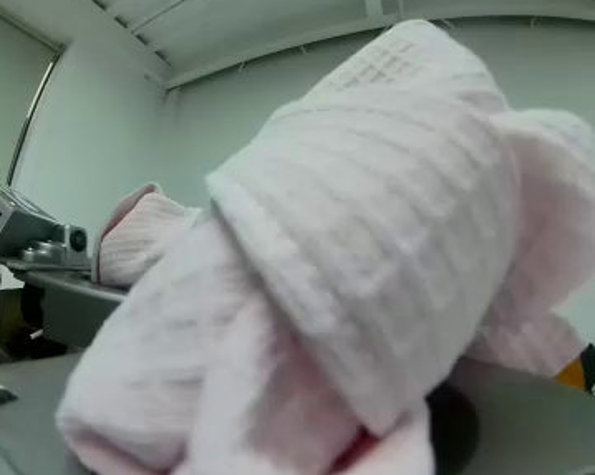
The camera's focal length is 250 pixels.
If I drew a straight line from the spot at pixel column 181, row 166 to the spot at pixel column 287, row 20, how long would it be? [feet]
4.5
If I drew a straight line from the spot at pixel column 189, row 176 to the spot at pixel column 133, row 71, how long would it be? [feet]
3.4
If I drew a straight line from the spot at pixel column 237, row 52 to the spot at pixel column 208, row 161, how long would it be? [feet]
2.9
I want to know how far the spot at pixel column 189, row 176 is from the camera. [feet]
5.7
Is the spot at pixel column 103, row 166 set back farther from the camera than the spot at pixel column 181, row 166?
No
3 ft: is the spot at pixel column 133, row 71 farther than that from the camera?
Yes
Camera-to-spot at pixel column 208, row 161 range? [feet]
5.6
